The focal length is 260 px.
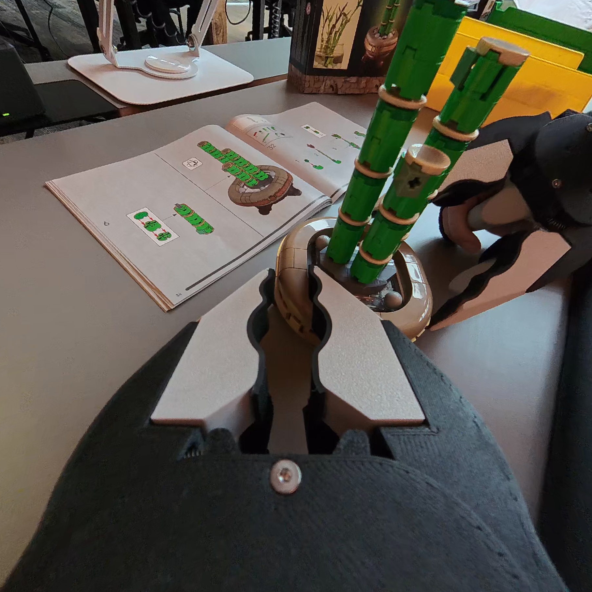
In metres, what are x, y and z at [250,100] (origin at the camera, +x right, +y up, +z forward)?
(-0.067, 0.291, 0.389)

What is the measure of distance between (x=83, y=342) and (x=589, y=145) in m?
0.339

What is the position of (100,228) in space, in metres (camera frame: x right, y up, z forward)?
(-0.158, 0.055, 0.210)

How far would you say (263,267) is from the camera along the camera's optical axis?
0.217 m

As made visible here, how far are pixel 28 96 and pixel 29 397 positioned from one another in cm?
31.5

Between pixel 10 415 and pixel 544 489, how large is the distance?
0.299 meters

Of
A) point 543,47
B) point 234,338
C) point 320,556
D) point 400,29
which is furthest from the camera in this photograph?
point 543,47

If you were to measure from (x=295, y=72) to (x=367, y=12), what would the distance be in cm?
12.6

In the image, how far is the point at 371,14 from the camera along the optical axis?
0.388m

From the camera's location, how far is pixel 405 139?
10.2cm

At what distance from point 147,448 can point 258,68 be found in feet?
1.967

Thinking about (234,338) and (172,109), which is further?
(172,109)

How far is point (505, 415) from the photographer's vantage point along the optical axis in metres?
0.179

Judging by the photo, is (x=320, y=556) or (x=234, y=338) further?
(x=234, y=338)

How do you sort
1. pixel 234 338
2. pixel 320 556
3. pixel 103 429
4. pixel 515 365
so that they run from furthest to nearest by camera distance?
pixel 515 365 > pixel 234 338 > pixel 103 429 > pixel 320 556

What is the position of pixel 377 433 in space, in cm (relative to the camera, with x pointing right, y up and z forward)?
(1.9, -3.2, 6.2)

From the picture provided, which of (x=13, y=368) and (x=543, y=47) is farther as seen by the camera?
(x=543, y=47)

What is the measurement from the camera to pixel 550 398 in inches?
7.56

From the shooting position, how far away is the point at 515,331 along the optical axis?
223 millimetres

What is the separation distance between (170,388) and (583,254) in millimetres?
247

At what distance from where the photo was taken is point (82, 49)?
2.011 metres

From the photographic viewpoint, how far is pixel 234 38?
8.874ft

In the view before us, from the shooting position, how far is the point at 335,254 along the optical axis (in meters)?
0.152
